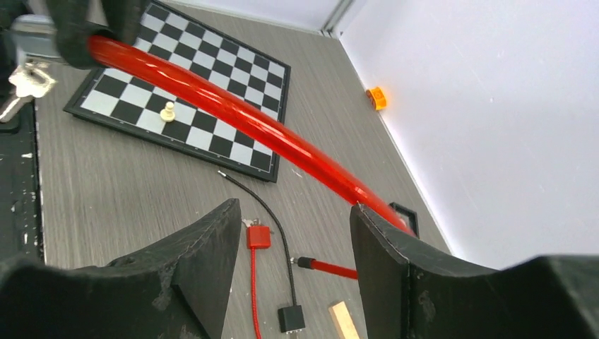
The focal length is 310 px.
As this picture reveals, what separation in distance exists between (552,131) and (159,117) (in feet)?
2.228

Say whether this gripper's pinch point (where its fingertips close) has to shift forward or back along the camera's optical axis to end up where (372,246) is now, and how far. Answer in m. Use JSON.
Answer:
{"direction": "back", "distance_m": 0.048}

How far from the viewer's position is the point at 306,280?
478 mm

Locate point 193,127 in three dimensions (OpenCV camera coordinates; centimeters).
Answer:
(-17.1, -6.9, 48.7)

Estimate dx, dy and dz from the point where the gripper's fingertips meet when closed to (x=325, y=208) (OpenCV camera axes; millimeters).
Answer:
(49, 54, 419)

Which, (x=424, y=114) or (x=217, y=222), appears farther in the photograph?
(x=424, y=114)

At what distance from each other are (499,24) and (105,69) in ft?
2.357

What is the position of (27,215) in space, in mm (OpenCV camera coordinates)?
(-312, 51, 345)

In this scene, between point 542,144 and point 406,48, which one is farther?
point 406,48

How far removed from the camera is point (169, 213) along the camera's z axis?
16.66 inches

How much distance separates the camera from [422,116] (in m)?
0.747

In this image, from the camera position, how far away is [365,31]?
86.3 cm

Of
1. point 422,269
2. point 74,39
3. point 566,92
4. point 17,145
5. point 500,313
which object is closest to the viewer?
point 500,313

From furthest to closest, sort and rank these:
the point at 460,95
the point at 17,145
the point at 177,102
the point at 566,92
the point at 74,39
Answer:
1. the point at 460,95
2. the point at 566,92
3. the point at 177,102
4. the point at 17,145
5. the point at 74,39

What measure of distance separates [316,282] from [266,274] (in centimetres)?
8.5

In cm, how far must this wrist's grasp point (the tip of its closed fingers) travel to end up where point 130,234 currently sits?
32.7

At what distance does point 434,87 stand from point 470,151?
17.2 centimetres

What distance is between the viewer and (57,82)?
0.434 meters

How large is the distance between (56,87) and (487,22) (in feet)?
2.540

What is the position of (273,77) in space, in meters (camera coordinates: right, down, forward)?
(-0.058, -0.197, 0.647)

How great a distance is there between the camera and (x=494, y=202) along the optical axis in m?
0.636

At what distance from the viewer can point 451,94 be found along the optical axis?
68.7 cm

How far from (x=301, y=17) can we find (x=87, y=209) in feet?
2.545

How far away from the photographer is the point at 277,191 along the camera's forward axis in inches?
21.02

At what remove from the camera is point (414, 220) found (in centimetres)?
65.6

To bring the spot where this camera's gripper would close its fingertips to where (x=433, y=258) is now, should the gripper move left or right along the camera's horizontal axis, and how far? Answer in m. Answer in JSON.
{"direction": "right", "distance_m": 0.036}

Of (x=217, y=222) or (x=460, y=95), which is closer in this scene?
(x=217, y=222)
